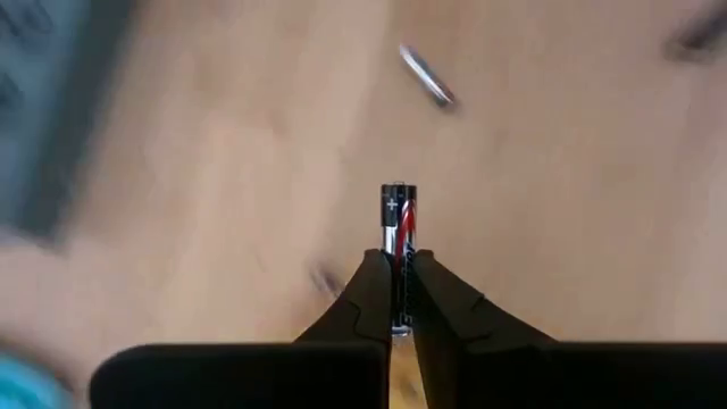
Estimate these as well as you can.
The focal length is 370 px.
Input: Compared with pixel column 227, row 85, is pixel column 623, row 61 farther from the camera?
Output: no
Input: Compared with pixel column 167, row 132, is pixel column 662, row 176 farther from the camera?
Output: no
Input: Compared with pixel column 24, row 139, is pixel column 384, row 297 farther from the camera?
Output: no
